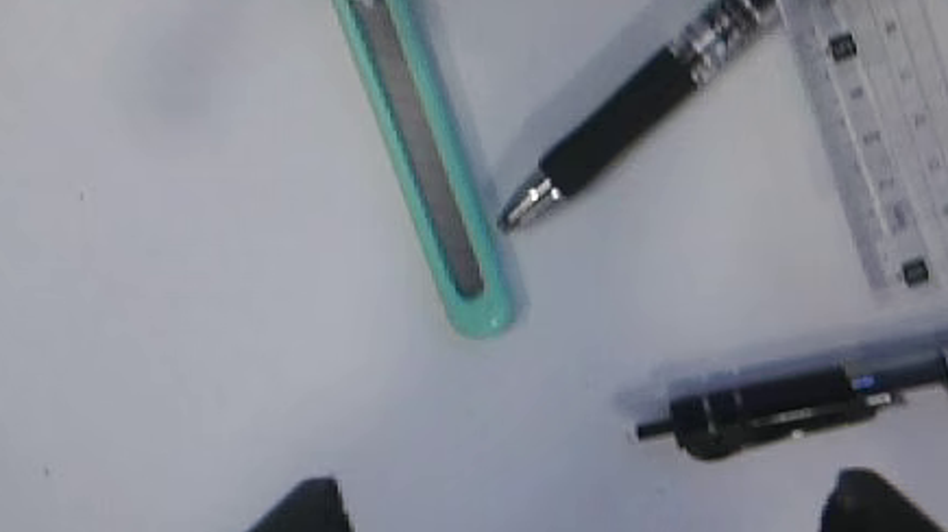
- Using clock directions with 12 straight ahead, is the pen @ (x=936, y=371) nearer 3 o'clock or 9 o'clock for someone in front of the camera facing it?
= 9 o'clock
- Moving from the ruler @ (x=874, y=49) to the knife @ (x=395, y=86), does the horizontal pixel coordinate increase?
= no
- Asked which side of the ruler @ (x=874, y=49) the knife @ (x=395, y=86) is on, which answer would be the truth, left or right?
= left
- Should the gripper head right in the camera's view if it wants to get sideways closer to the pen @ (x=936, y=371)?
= yes
